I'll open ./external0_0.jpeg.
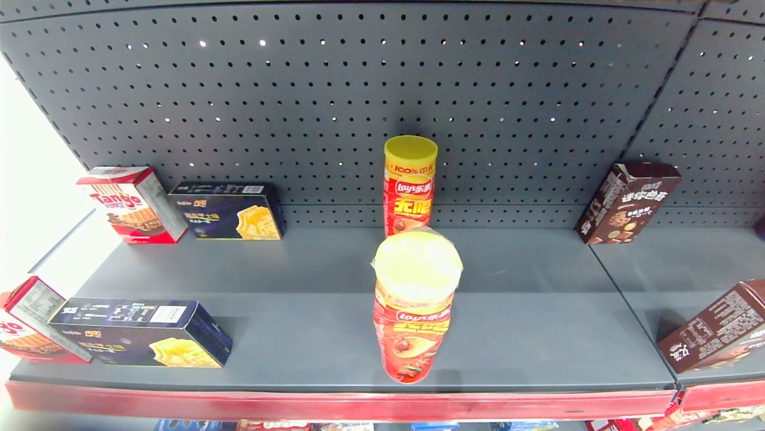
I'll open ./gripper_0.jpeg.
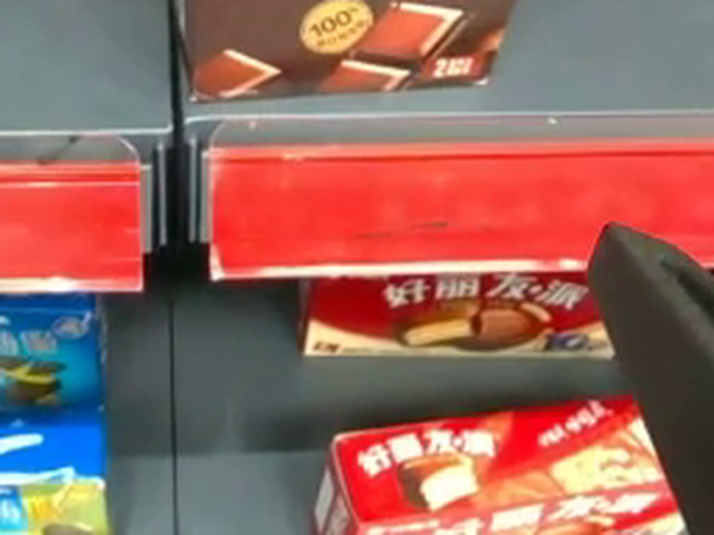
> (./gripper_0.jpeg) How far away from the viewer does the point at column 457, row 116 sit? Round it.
about 0.28 m
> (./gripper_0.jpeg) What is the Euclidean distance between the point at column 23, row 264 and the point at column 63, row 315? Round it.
about 0.30 m
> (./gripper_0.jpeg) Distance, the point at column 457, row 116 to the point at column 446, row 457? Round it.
about 0.31 m
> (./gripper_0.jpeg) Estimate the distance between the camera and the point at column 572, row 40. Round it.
about 0.31 m
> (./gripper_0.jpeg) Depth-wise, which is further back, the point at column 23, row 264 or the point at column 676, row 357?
the point at column 23, row 264
